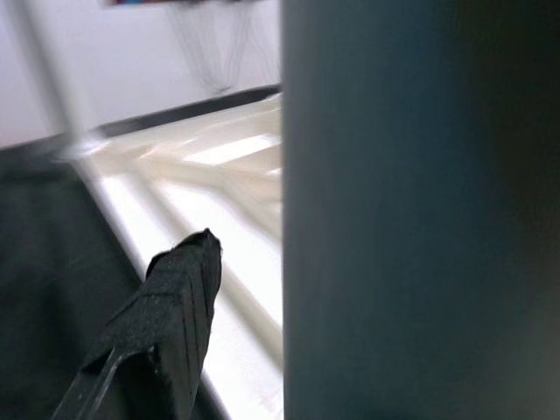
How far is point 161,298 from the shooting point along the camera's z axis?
71 mm

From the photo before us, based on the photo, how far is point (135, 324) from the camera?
6.5cm

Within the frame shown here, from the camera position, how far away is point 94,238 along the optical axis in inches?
14.38

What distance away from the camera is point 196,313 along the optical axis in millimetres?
81

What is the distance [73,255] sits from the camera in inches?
13.61

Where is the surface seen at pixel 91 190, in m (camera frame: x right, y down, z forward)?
(-0.232, -0.020, 0.432)

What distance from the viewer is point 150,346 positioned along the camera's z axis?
0.060 m

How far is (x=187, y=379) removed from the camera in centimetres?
7.1

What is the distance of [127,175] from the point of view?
43.2cm

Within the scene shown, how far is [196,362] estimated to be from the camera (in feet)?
0.256
